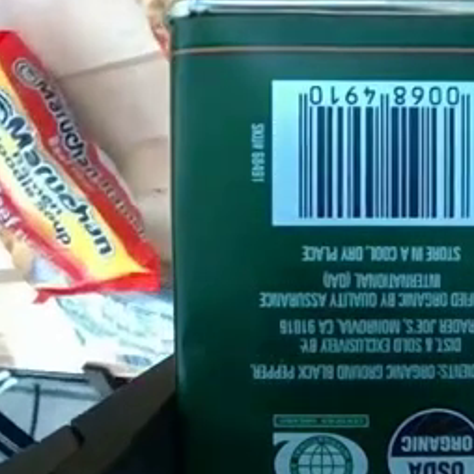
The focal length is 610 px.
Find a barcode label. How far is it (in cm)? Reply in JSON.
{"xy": [381, 142], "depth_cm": 7.8}
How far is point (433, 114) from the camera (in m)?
0.078
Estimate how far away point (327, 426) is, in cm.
8.0
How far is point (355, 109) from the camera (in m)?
0.078
